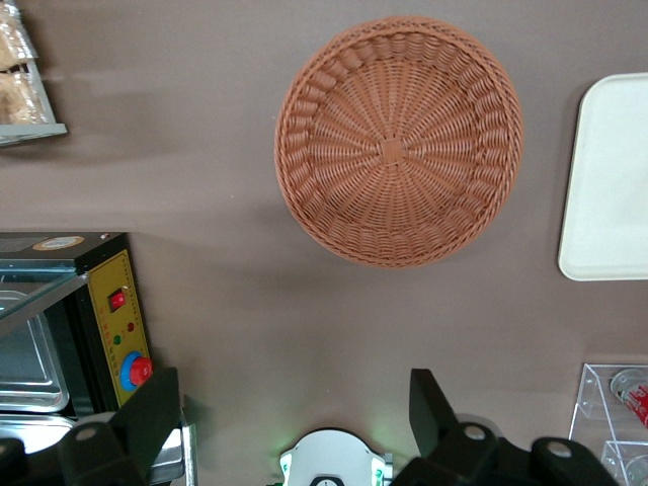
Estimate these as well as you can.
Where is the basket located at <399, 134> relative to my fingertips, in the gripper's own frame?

right 0.107 metres; up 0.140 metres; forward 0.365 metres

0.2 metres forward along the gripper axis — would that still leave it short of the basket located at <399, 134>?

yes

